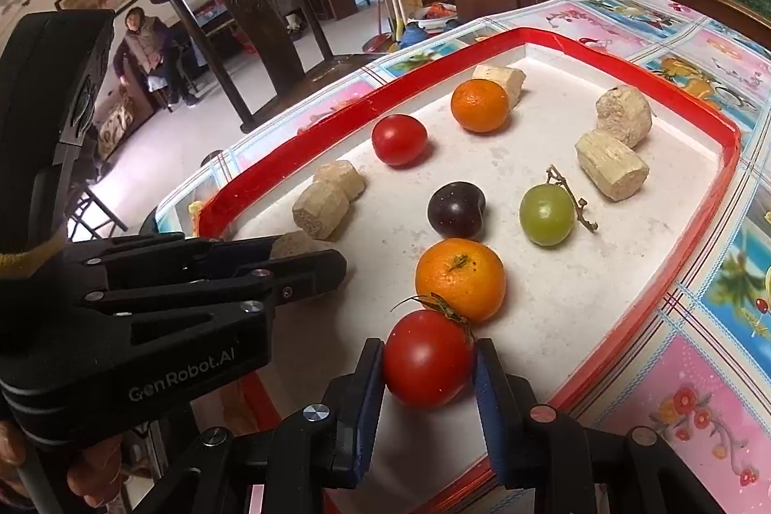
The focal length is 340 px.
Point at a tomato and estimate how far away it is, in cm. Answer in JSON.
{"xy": [428, 350], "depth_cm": 10.2}
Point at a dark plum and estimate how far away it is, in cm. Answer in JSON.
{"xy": [456, 207], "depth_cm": 14.5}
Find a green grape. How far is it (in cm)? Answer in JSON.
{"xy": [546, 207], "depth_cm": 13.7}
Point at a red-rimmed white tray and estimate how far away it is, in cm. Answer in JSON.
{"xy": [578, 300], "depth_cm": 13.4}
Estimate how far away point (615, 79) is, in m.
0.198
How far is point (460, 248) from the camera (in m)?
0.123
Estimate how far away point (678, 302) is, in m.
0.124
